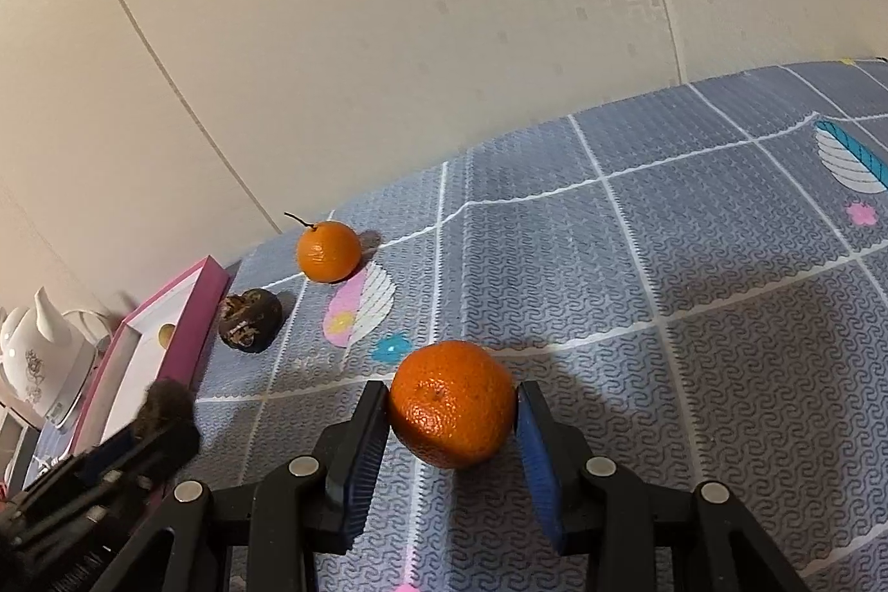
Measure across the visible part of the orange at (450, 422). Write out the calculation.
Real size ~ 3.8 cm
Opposite edges: (448, 469), (456, 340)
Size in pixels = sqrt((456 - 448)**2 + (469 - 340)**2) = 129 px
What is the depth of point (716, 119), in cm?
20.1
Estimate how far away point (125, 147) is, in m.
0.279
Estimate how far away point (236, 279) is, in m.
0.323
